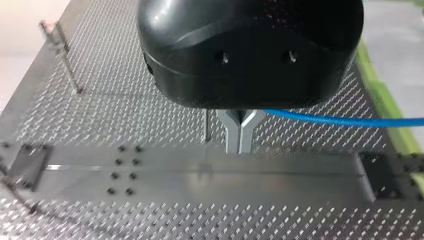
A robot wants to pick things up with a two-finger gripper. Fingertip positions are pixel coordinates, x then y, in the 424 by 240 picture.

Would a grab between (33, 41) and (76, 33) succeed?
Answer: Yes

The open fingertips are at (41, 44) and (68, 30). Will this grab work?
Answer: Yes

